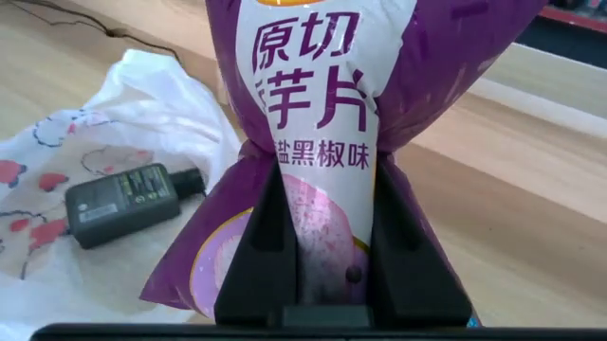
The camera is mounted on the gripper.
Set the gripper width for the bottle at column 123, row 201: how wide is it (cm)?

6.5 cm

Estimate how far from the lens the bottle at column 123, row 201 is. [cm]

31.4 cm

